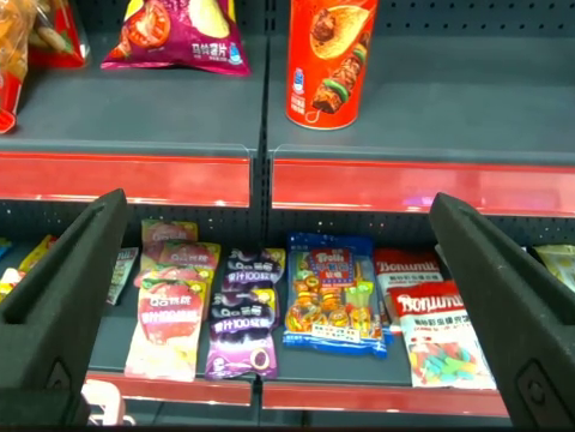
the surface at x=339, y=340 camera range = 23.8 in.
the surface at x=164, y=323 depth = 23.8 in.
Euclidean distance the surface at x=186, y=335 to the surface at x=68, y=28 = 17.7 in.
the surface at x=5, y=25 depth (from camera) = 13.5 in.
